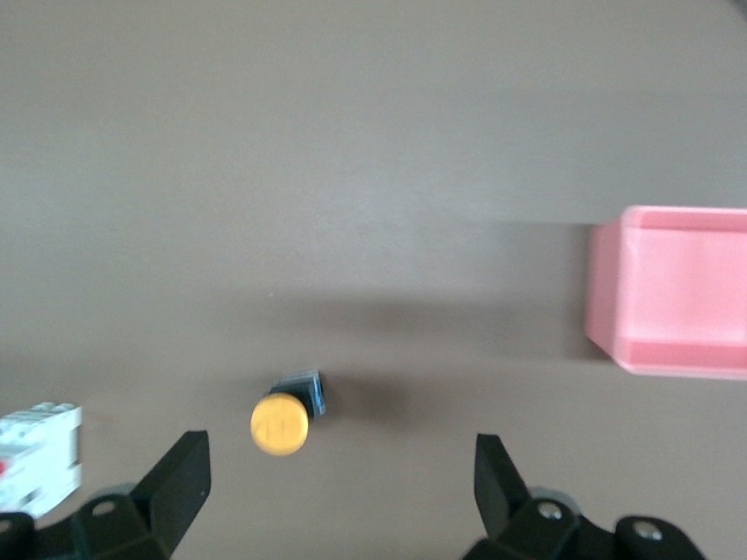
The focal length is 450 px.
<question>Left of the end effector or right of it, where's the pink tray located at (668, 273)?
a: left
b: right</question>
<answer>b</answer>
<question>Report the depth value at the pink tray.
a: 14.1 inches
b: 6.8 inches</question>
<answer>a</answer>
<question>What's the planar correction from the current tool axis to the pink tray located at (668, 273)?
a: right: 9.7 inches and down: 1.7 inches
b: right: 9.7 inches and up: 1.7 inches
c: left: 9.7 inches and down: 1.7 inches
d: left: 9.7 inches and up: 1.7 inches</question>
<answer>b</answer>
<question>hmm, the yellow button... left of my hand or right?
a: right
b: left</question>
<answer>b</answer>
